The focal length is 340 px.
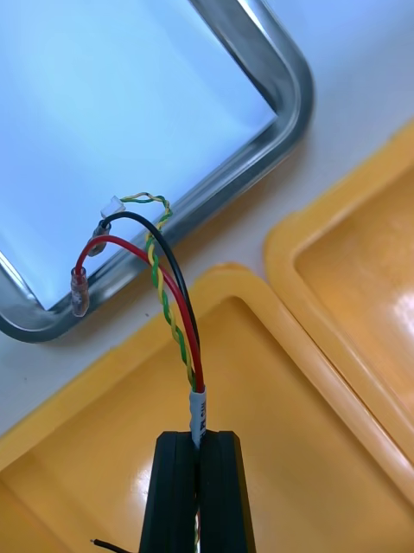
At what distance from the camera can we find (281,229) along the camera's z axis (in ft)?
0.568

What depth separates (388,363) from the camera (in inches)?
10.00

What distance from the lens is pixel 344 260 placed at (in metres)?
0.241

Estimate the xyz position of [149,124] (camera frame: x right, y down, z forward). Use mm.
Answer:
(-38, -102, 227)

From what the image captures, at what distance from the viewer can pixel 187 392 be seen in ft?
0.866

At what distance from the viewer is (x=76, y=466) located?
281 mm

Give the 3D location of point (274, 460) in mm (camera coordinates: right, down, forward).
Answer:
(54, 148, 273)

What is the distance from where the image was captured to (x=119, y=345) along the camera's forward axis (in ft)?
0.618

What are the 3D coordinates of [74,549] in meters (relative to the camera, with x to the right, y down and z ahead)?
(-0.117, 0.242, 0.297)

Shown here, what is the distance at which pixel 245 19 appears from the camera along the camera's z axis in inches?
7.51

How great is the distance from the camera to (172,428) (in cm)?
27.2

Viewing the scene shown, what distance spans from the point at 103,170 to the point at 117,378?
139 millimetres

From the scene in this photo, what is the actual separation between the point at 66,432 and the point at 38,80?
264mm

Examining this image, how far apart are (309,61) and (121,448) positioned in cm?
31.6

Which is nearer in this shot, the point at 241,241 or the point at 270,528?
the point at 241,241

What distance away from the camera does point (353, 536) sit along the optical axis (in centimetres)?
28.5

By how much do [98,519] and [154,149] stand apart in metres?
0.308

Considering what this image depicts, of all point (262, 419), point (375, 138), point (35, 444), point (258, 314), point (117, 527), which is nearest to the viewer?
point (258, 314)

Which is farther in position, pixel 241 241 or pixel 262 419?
pixel 262 419

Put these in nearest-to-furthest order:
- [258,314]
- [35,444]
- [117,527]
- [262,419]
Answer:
[258,314] → [35,444] → [262,419] → [117,527]

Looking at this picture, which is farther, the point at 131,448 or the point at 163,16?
the point at 131,448

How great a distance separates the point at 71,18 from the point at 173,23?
6.6cm

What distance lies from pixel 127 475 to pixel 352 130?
1.027 ft
